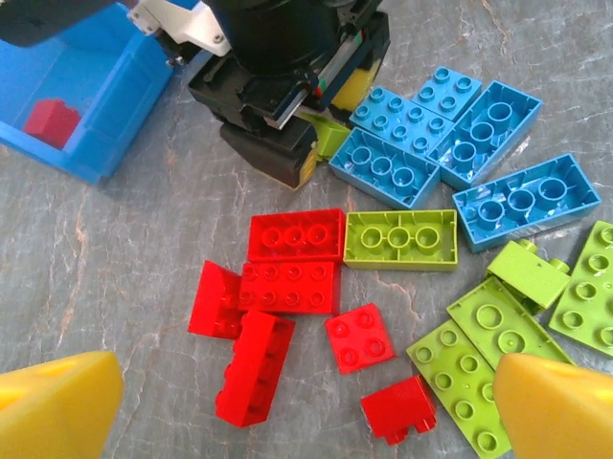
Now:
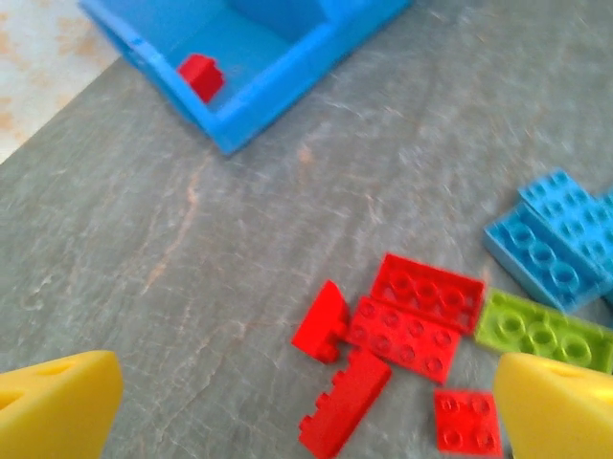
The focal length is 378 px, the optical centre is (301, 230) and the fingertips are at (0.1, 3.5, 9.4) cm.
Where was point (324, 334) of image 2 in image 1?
[215, 312]
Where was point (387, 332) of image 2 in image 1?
[270, 287]
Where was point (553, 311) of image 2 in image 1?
[402, 212]
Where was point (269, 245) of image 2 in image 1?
[160, 252]
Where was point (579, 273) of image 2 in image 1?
[416, 169]
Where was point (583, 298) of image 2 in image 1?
[424, 190]
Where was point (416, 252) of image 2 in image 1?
[286, 206]
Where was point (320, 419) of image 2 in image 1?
[228, 388]
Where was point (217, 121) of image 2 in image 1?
[67, 155]
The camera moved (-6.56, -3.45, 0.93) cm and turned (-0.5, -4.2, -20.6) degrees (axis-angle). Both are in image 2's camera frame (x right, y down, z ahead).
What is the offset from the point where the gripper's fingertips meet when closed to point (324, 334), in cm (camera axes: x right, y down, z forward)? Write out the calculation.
In image 1: (215, 312)
Lens distortion: small
Corrected for the turn = (215, 312) rotated by (0.5, 4.2, 20.6) degrees = (221, 277)
Shift in x = 221 - 324 = -103 px
Pixels from centre = 221 - 301 = -80 px
Depth = (focal length * move right - pixels from centre * move ahead) / shift = (378 * (-6.56) - (-80) * 0.93) / (-103) = (-2479.68 - (-74.4)) / (-103) = -2405.28 / (-103) = 23.4 cm
Right of the camera = (x - centre x) * depth / focal length = (324 - 301) * 23.4 / 378 = 1.4 cm
Down from the camera = (y - centre y) * depth / focal length = (334 - 230) * 23.4 / 378 = 6.4 cm
Offset = (right, down, depth) - fingertips = (1.4, 6.4, 23.4) - (0.1, 3.5, 9.4) = (1.3, 2.9, 14.0) cm
Is that point where the fingertips would close? no
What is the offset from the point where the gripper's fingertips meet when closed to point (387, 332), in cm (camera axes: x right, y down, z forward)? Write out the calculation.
In image 1: (270, 287)
Lens distortion: small
Corrected for the turn = (270, 287) rotated by (0.5, 4.2, 20.6) degrees = (280, 274)
Shift in x = 280 - 387 = -107 px
Pixels from centre = 280 - 301 = -21 px
Depth = (focal length * move right - pixels from centre * move ahead) / shift = (378 * (-6.56) - (-21) * 0.93) / (-107) = (-2479.68 - (-19.53)) / (-107) = -2460.15 / (-107) = 23.0 cm
Right of the camera = (x - centre x) * depth / focal length = (387 - 301) * 23.0 / 378 = 5.2 cm
Down from the camera = (y - centre y) * depth / focal length = (332 - 230) * 23.0 / 378 = 6.2 cm
Offset = (right, down, depth) - fingertips = (5.2, 6.2, 23.0) - (0.1, 3.5, 9.4) = (5.1, 2.7, 13.6) cm
Is that point where the fingertips would close? no
